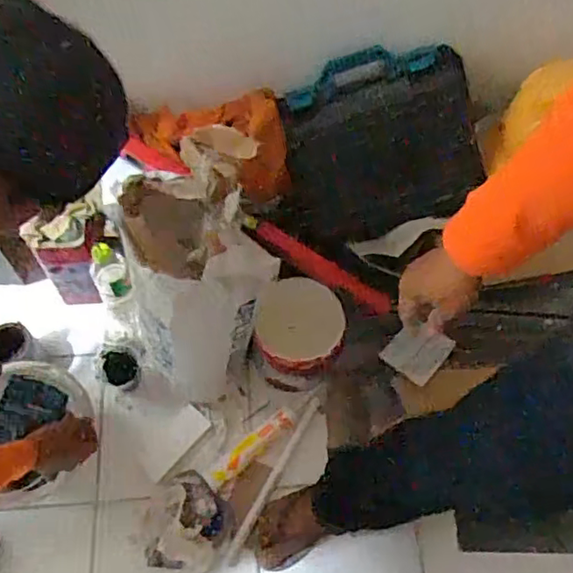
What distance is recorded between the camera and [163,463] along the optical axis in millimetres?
1140

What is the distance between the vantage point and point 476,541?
1106 millimetres

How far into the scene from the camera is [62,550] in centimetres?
105.4

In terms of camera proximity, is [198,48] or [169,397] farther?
[169,397]

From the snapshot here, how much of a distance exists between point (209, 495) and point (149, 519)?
0.115 m

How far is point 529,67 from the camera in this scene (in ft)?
3.123

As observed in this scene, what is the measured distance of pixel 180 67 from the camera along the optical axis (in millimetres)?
974

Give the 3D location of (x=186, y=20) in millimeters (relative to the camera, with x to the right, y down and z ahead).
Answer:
(-138, -365, 828)

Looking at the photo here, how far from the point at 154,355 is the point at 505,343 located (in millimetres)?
636

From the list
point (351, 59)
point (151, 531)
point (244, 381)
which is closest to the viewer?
point (351, 59)

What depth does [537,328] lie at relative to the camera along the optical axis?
107.0cm

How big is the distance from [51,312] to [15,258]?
0.131m

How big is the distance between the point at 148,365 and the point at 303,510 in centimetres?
39.3

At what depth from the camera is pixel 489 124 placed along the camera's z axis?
1.004 metres

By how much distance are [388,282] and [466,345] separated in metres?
0.193

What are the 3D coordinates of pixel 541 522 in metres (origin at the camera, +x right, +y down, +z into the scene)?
(0.469, 0.434, 1.110)

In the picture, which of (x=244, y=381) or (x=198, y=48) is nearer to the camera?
(x=198, y=48)

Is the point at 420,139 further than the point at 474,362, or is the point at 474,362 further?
the point at 474,362

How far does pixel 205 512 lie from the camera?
1.055 m

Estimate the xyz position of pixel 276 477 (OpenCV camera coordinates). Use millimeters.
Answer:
(-18, 350, 1103)

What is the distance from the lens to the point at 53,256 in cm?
111.5

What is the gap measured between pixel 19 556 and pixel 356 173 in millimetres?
867

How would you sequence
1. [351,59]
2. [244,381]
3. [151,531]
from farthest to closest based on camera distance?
[244,381], [151,531], [351,59]
